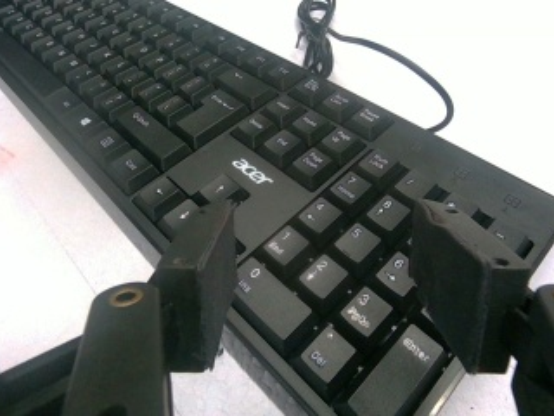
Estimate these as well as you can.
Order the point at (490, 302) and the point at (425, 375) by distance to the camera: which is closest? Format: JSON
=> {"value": "point at (490, 302)"}
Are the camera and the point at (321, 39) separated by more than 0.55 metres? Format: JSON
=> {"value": false}
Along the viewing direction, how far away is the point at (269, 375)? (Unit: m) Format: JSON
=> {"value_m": 0.125}
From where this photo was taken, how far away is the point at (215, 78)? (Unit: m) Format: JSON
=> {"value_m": 0.214}
